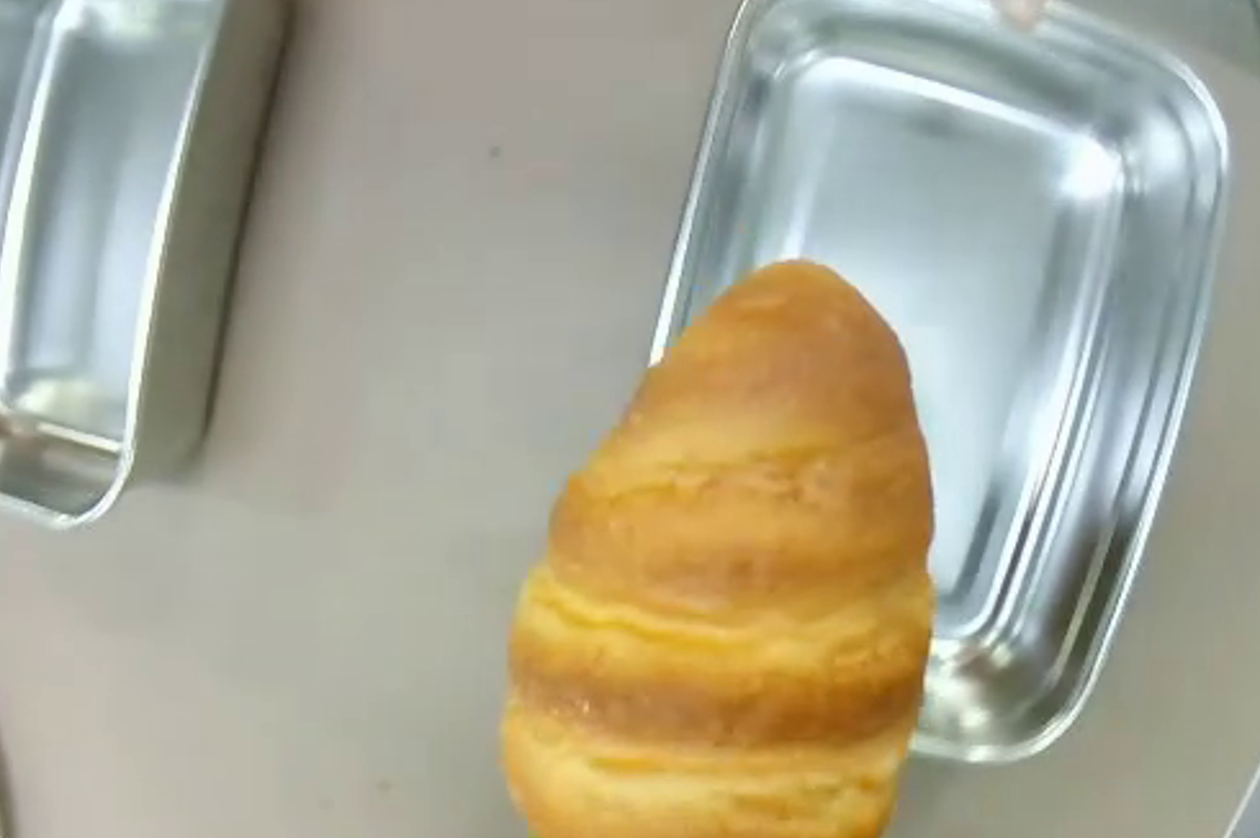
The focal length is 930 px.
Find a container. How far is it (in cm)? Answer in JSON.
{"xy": [1014, 186], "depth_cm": 23.6}
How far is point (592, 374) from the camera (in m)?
0.261
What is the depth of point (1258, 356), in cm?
23.9
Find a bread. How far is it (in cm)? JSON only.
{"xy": [716, 659], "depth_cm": 9.5}
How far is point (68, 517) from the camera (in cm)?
23.2
